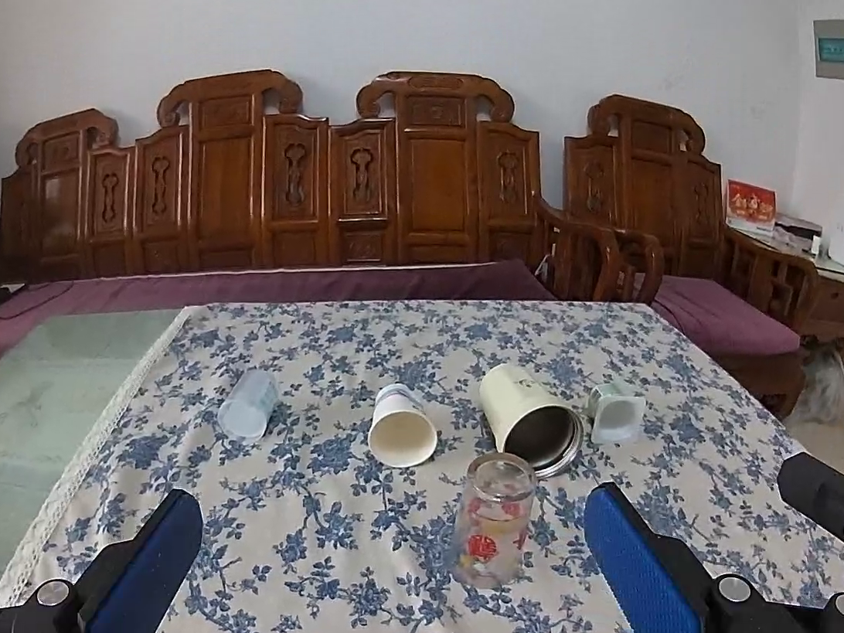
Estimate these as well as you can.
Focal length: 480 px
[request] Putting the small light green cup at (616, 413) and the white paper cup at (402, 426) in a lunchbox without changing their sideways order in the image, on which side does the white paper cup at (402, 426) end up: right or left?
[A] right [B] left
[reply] [B] left
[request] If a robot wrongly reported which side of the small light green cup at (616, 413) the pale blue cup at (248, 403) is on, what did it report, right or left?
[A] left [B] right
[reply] [B] right
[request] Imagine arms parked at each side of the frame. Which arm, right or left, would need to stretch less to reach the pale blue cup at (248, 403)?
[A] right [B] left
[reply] [B] left
